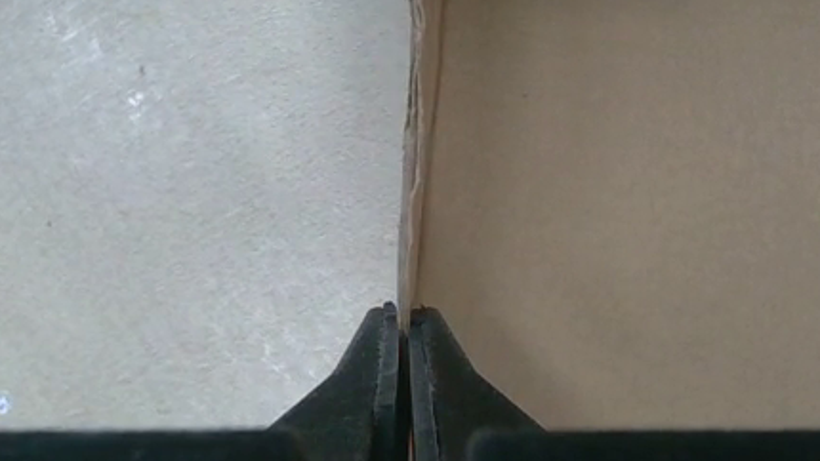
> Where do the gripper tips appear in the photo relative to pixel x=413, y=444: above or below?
above
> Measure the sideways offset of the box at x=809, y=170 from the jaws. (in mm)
87 to the right
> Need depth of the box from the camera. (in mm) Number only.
178
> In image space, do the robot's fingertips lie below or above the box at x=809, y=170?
below
